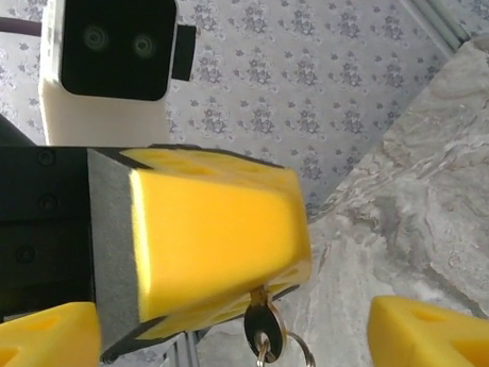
Does the ray from the fingers go within 20 mm of the small dark metal key near (262, 328)?
Yes.
depth of the small dark metal key near (262, 328)
Report lengths in millimeters. A rough figure will do.
97
